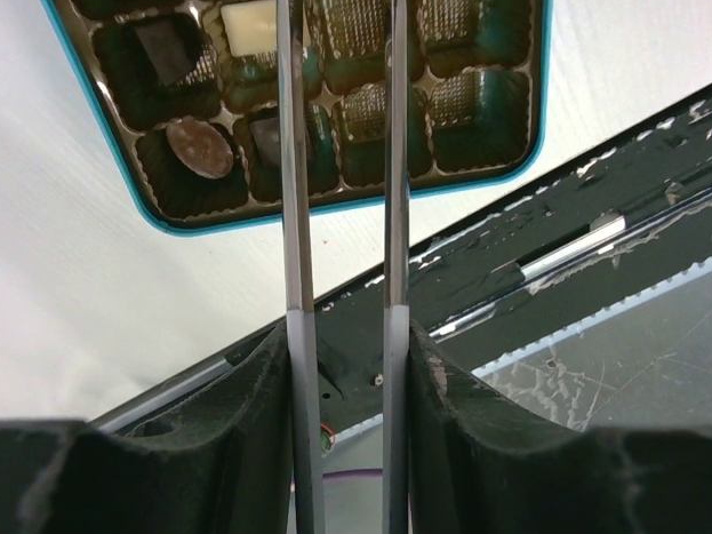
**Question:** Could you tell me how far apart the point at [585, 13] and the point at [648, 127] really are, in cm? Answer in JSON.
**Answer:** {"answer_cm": 7.9}

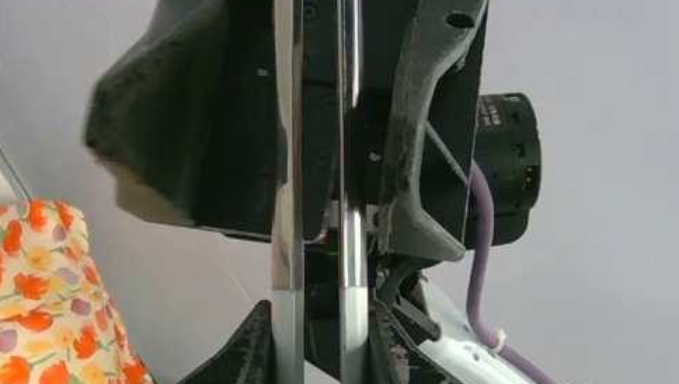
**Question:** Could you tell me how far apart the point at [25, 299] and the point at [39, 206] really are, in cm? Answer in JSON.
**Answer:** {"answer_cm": 10.3}

